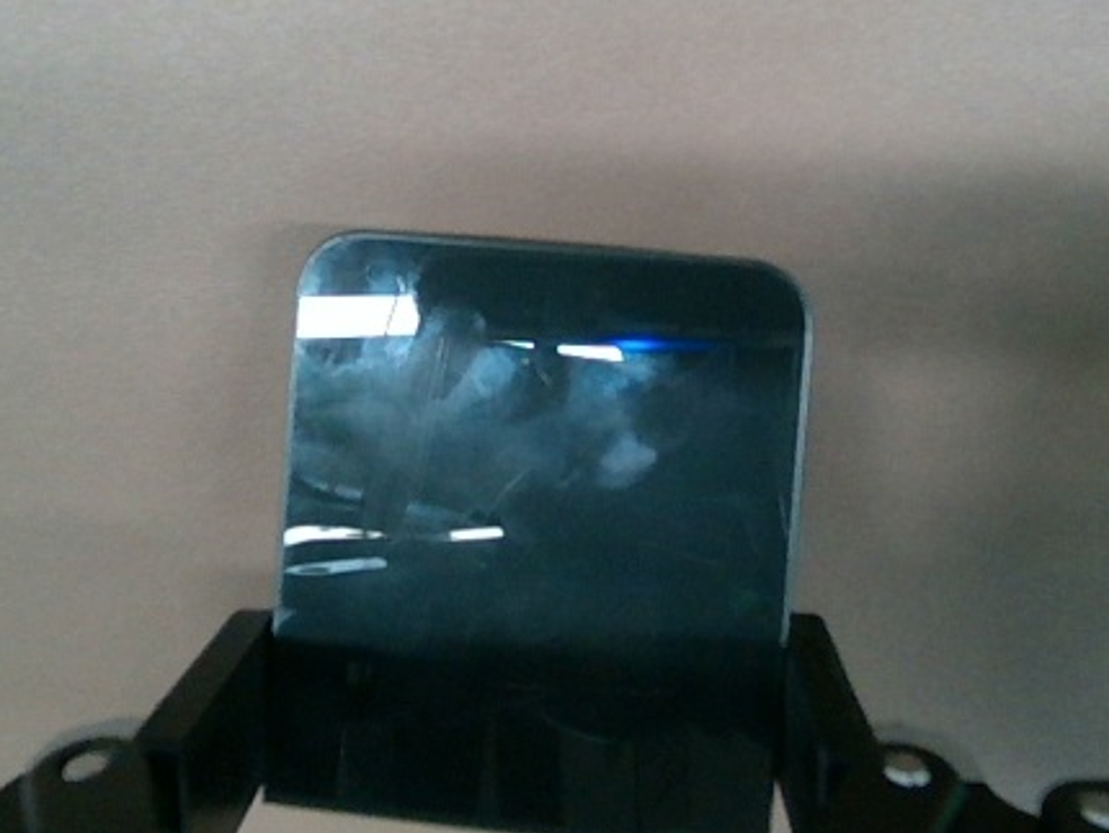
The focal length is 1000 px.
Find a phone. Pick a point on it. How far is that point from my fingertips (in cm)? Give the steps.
Where the fingertips would meet: at (533, 653), depth: about 16.4 cm
Phone: at (532, 620), depth: about 13.9 cm
Ahead = object depth - fingertip depth = 13.9 - 16.4 = -2.5 cm
Right of the fingertips: about 0.1 cm
Down from the fingertips: about -1.4 cm
Total distance = sqrt(ahead^2 + right^2 + down^2) = sqrt((-2.5)^2 + 0.1^2 + (-1.4)^2) = 2.9 cm
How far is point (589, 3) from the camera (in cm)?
15.3
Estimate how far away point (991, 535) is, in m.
0.176
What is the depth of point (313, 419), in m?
0.140
